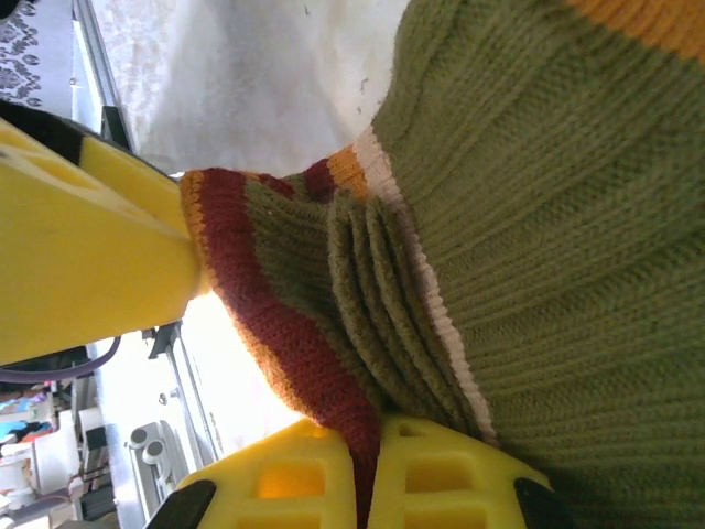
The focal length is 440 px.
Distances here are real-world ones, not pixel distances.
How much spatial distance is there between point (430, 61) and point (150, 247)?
0.197 feet

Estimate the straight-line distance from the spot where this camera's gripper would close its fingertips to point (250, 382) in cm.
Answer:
10.5

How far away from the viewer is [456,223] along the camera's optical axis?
0.253ft

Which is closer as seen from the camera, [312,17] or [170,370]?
[312,17]

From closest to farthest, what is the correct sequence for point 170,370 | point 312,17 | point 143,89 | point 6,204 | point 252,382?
point 6,204 → point 312,17 → point 252,382 → point 143,89 → point 170,370

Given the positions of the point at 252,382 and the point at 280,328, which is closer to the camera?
the point at 280,328

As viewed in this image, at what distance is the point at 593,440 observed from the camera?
0.067m

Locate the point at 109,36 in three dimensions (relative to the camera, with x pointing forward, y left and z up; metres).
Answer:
(0.347, 0.197, 0.188)

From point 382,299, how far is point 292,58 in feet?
0.284

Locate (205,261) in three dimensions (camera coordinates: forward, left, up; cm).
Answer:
(8.6, 2.9, 0.2)

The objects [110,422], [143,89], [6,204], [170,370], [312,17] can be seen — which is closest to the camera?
[6,204]

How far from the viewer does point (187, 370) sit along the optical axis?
0.871 ft

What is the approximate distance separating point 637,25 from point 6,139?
0.103 m

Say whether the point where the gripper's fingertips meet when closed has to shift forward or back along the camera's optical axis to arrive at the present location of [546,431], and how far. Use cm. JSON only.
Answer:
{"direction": "back", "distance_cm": 2.1}

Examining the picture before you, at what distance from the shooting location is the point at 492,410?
80 millimetres

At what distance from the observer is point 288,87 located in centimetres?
13.6

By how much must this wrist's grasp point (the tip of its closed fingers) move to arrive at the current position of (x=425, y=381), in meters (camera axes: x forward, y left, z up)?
(-0.006, -0.014, 0.013)

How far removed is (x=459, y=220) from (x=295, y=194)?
0.043 m

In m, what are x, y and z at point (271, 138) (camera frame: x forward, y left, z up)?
(0.147, 0.028, 0.045)

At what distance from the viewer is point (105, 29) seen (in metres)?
0.356

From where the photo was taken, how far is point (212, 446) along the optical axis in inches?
9.59

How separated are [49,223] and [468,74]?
0.231 feet

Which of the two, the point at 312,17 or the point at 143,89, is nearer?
the point at 312,17

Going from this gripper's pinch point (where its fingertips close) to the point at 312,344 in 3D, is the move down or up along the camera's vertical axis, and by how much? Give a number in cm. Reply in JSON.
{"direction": "up", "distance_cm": 2.1}

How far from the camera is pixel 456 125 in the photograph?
0.073 m

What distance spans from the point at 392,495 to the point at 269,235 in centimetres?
5.4

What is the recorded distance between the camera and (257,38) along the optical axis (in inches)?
5.82
